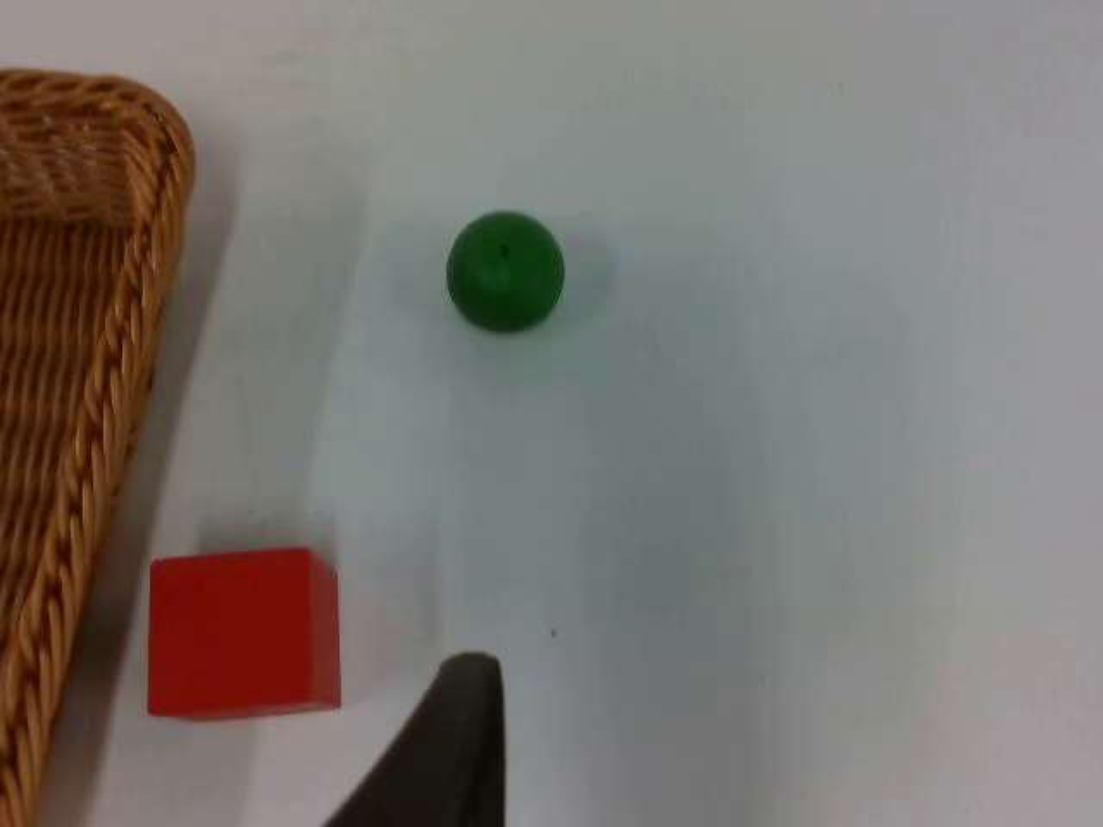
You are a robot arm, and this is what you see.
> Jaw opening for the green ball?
44mm.
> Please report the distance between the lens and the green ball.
380mm.
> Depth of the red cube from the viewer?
325mm.
